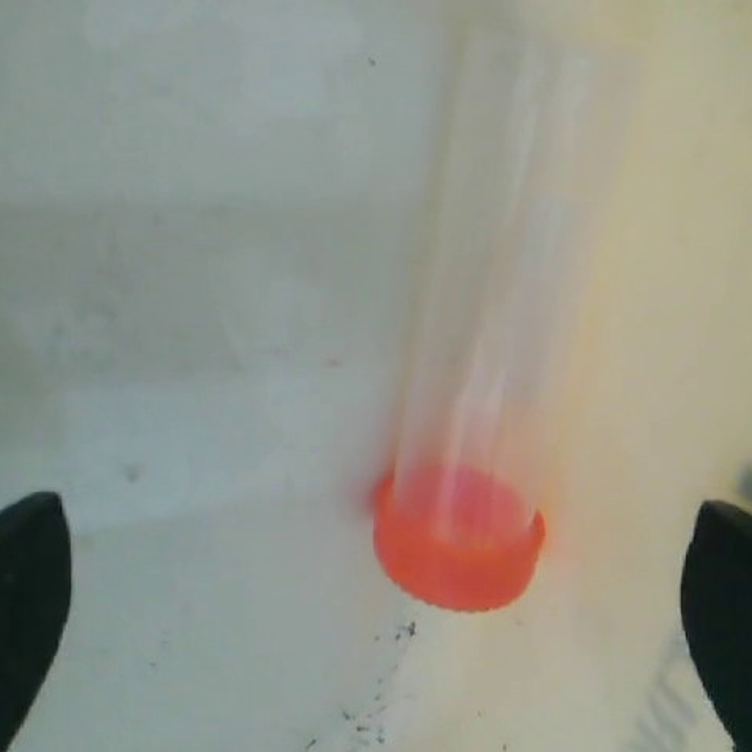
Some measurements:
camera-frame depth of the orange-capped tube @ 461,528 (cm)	15.4
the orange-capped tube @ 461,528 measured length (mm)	102
